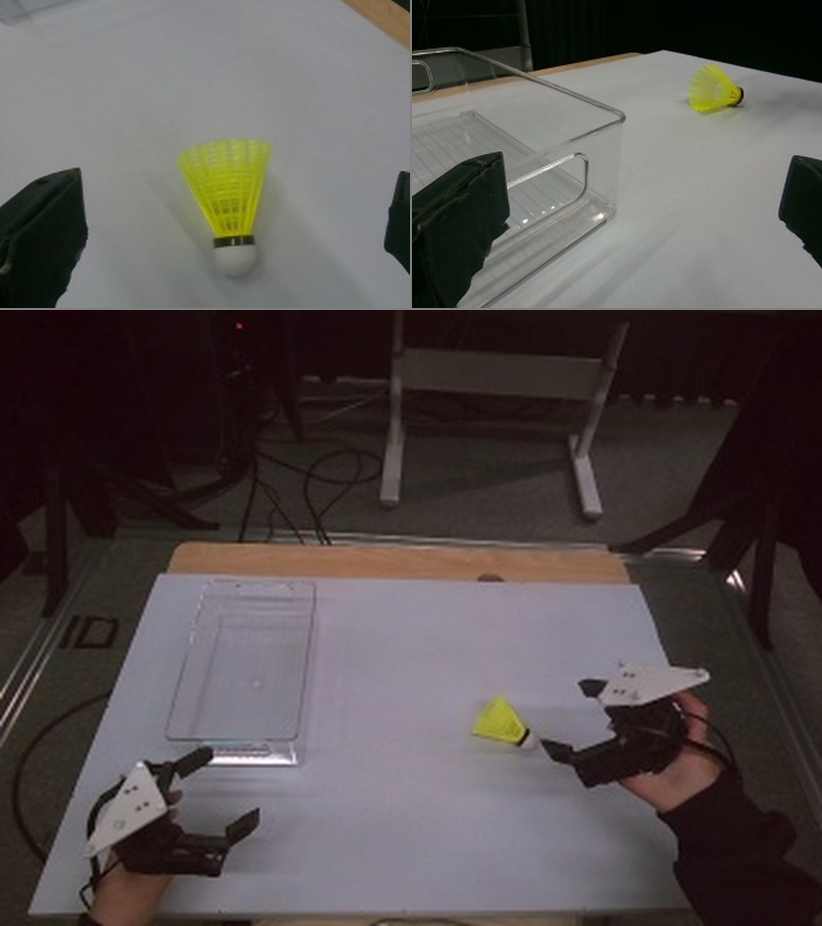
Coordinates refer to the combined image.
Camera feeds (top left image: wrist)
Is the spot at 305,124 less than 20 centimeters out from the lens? no
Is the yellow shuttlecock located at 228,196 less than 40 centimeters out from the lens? yes
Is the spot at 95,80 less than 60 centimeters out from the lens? yes
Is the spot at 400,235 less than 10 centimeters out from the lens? yes
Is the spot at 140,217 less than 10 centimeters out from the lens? no
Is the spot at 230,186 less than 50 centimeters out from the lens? yes
